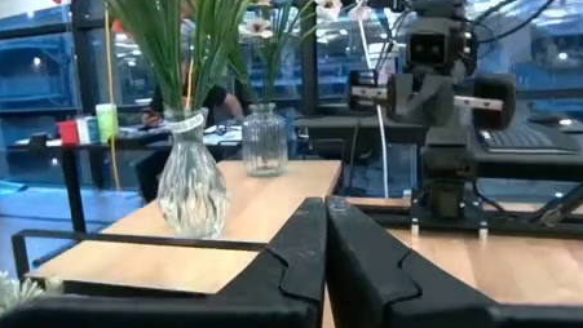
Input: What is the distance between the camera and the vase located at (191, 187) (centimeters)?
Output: Approximately 34.7 cm.
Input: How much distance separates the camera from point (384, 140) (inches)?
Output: That's 41.1 in.
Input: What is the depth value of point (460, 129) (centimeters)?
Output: It's 68.8 cm away.
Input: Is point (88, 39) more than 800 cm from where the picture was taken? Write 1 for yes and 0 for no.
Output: 0
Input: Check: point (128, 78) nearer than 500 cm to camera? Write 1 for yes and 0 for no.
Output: 1
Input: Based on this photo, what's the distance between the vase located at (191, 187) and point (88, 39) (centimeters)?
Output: About 372.8 cm, straight-line.
